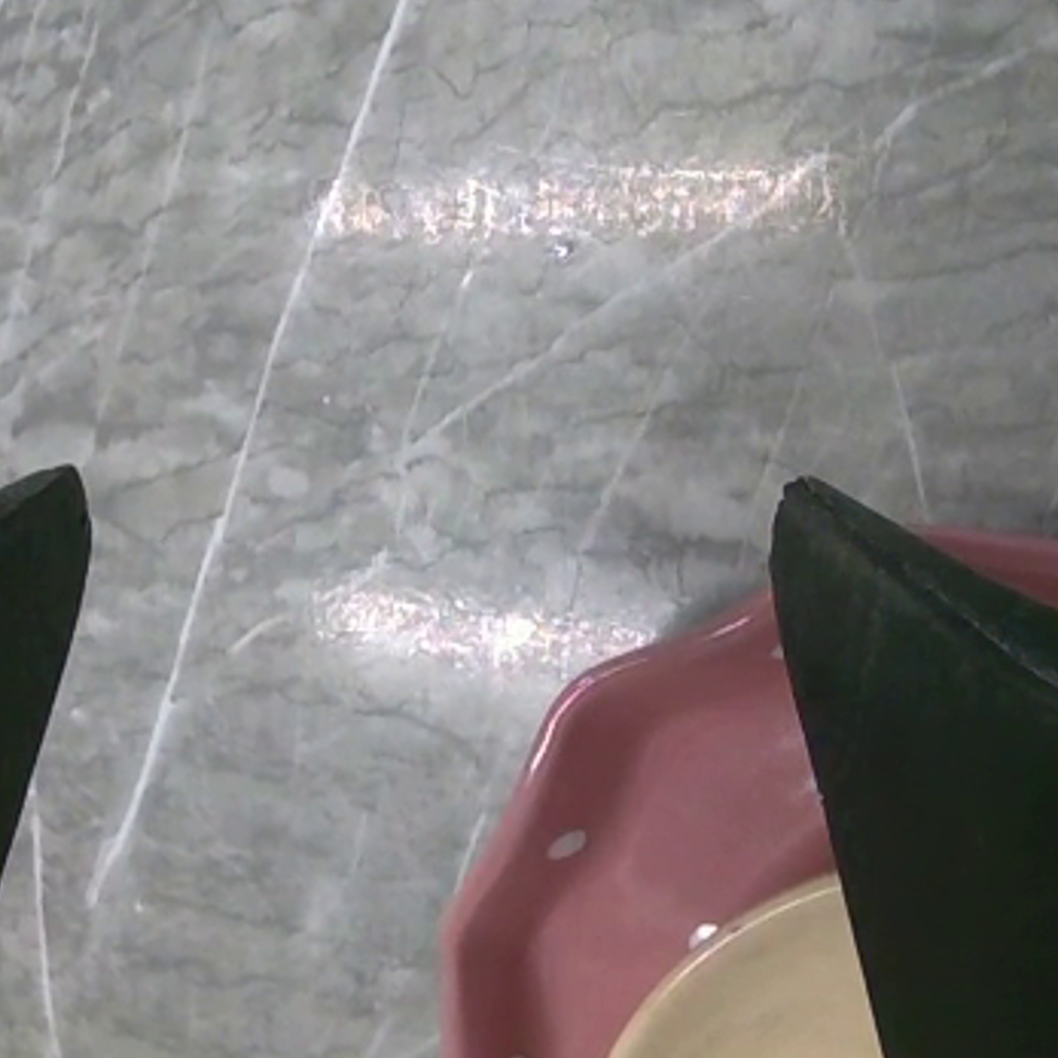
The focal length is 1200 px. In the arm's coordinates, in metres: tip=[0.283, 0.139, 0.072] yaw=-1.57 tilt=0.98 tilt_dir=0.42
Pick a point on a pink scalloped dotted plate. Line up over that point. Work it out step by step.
Pink scalloped dotted plate: at (660, 818)
Going straight down, the gripper lands at: (626, 463)
Error right in the picture ~ 0.009 m
Error up in the picture ~ -0.056 m
Picture right, in the arm's axes = (cos(yaw), sin(yaw)) = (cos(-1.57), sin(-1.57)) = (0.001, -1.000)
Picture up, in the arm's axes = (-sin(yaw), cos(yaw)) = (1.000, 0.001)
Move = error right * picture right + error up * picture up = 0.009 * (0.001, -1.000) + (-0.056) * (1.000, 0.001) = (-0.056, -0.009) m
Target = tip + move = (0.283, 0.139) + (-0.056, -0.009) = (0.227, 0.130) m
Distance to move = sqrt((-0.056)**2 + (-0.009)**2) = 0.057 m
Already lined up (within 0.02 m)? 0.057 >= 0.02, so no
